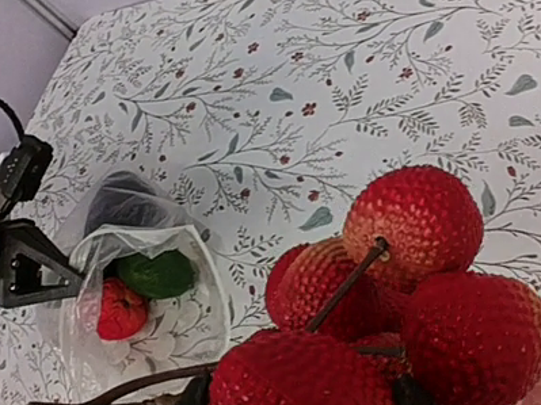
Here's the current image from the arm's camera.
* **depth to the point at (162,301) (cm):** 47.2
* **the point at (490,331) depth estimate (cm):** 8.2
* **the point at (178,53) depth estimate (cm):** 63.5
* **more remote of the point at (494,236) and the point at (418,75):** point at (418,75)
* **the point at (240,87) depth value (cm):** 53.9
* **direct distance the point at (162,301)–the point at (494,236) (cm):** 32.9
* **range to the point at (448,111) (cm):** 39.4
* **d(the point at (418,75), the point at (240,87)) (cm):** 21.5
